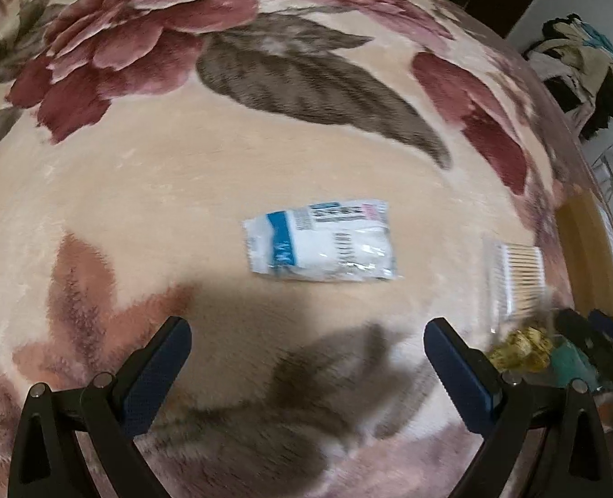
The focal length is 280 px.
Question: Is the spot at (x=476, y=63) further back in the scene than the spot at (x=301, y=404)?
Answer: Yes

Question: Let me know the depth of the spot at (x=92, y=300). Round it. Tell me briefly.
Answer: 0.15 meters from the camera.

Question: distance camera the spot at (x=230, y=419)
Round it. Tell me briefly.
Answer: Roughly 0.14 meters.

Question: Which one's further back, the spot at (x=389, y=124) or the spot at (x=341, y=454)? Tell me briefly.
Answer: The spot at (x=389, y=124), it's more distant.

Question: what is distance of the spot at (x=177, y=157) to the camera
Round it. Tell me briefly.
Answer: The depth is 0.21 meters.

Question: how far apart the spot at (x=92, y=300) and the spot at (x=301, y=404)
Round it. Tell me briefly.
Answer: Just about 0.15 meters.

